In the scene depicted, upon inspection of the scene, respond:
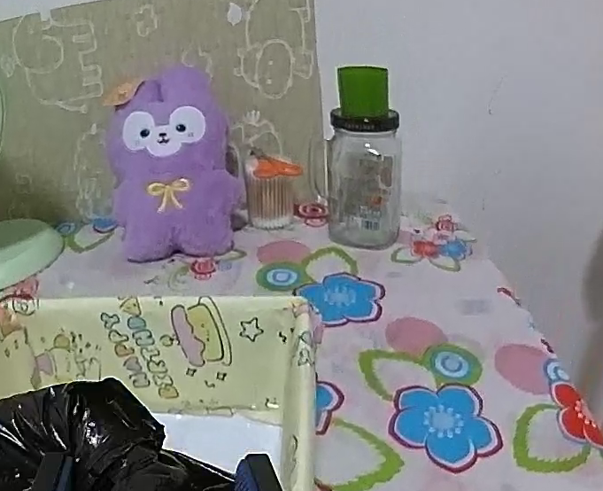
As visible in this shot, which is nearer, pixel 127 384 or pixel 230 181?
pixel 127 384

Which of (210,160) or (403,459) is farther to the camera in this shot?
(210,160)

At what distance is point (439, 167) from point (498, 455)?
17.73 inches

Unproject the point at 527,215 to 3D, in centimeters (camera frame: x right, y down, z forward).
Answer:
(33.1, -5.2, 74.7)

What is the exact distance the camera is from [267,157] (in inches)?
24.12

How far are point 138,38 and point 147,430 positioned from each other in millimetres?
587

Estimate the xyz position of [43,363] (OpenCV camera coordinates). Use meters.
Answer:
(-0.167, 0.076, 0.320)

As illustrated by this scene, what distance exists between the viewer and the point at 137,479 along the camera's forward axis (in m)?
0.097

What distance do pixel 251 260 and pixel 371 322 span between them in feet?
0.522

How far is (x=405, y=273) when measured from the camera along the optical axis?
1.753 feet

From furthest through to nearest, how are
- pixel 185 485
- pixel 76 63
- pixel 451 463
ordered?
1. pixel 76 63
2. pixel 451 463
3. pixel 185 485

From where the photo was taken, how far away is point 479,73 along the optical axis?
2.157 ft

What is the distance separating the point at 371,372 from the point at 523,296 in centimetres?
50.3

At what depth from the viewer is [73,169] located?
653 mm

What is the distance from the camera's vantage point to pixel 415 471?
31.3 cm

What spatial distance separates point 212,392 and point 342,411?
0.308ft

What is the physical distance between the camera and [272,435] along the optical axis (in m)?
0.324

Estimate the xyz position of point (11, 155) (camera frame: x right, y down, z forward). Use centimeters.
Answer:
(-36.7, -12.9, 63.3)

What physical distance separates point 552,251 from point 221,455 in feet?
2.138

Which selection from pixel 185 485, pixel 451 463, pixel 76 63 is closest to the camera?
pixel 185 485

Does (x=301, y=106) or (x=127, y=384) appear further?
(x=301, y=106)

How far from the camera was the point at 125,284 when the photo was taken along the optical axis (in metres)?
0.520

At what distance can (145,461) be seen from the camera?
3.99 inches
